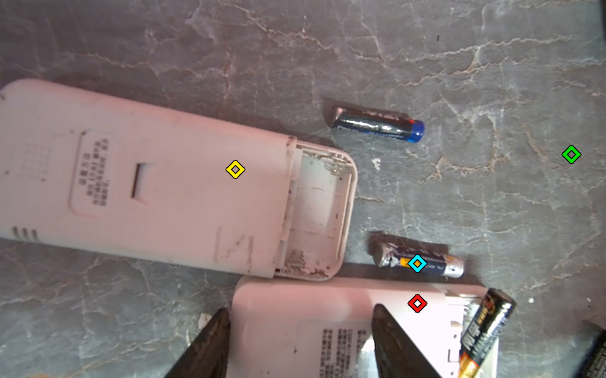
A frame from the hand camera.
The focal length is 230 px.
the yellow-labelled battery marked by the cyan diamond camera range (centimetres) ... 10.8
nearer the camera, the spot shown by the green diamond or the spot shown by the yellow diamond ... spot shown by the yellow diamond
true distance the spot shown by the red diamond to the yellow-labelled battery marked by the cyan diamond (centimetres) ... 1.6
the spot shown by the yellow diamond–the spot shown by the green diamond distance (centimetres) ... 17.9
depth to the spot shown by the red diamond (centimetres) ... 10.1
